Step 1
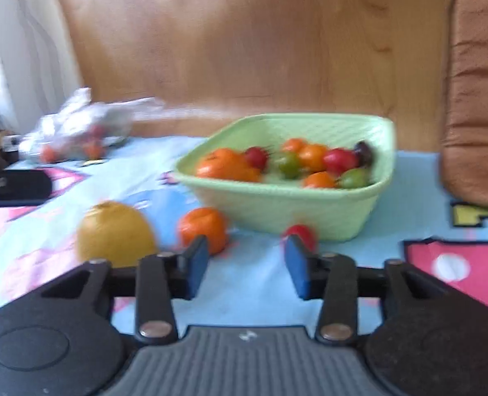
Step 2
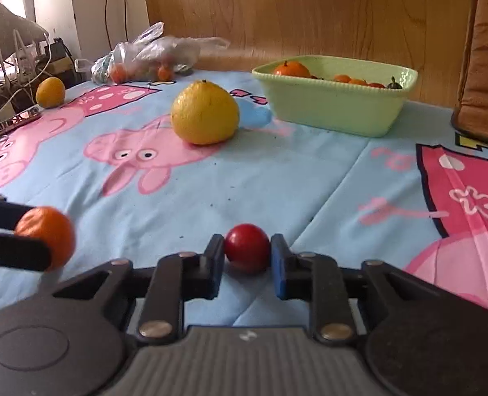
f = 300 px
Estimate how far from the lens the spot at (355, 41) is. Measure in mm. 348 millimetres
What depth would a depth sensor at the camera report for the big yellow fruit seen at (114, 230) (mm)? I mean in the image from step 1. 149 millimetres
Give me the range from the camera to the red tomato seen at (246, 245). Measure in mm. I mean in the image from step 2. 115 millimetres
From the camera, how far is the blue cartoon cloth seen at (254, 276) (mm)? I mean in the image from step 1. 165 millimetres
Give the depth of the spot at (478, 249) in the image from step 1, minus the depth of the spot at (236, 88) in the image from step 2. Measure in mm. -220 millimetres
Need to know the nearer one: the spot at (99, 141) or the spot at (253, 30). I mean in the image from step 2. the spot at (99, 141)
